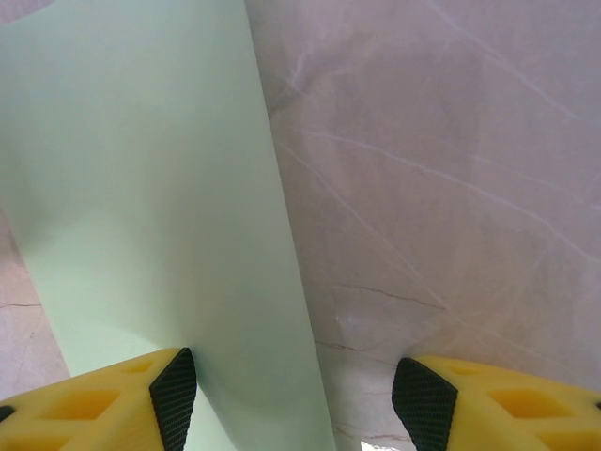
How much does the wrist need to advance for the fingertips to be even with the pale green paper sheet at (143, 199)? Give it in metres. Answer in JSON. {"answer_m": 0.016}
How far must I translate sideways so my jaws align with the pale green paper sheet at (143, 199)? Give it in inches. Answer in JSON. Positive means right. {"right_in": -1.5}
